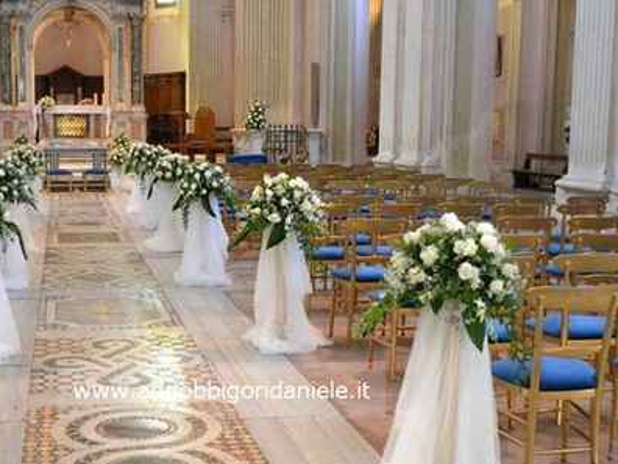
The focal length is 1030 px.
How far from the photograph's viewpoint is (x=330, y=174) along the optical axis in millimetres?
16465

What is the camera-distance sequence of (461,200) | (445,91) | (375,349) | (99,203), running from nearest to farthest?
(375,349) < (461,200) < (445,91) < (99,203)

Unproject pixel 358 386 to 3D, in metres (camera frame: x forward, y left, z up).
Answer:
(7.44, -0.35, -1.11)

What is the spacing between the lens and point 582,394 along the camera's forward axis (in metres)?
5.37

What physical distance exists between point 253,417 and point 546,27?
20674mm

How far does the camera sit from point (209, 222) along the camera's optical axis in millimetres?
11804

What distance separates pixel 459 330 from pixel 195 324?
191 inches

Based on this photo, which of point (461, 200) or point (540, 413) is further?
point (461, 200)

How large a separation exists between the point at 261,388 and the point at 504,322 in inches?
104

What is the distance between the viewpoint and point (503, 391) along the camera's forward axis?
7.55 metres

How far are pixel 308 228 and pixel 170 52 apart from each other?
109 ft

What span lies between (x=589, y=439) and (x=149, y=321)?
4934mm

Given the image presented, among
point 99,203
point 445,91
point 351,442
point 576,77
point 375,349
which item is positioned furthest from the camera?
point 99,203

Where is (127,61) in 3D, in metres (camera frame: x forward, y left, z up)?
(35.99, 6.35, 5.94)

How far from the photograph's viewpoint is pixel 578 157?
1338cm

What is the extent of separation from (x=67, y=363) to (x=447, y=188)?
7.82 m

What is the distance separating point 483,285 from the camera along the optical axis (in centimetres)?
497

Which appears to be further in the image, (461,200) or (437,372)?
(461,200)

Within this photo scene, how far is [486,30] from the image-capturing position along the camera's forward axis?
58.3 ft

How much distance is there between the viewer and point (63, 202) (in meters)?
22.4

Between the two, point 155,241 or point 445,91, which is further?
point 445,91

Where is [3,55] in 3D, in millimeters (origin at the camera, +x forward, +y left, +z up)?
(35141, 10493, 6083)

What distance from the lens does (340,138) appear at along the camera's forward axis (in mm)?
24951
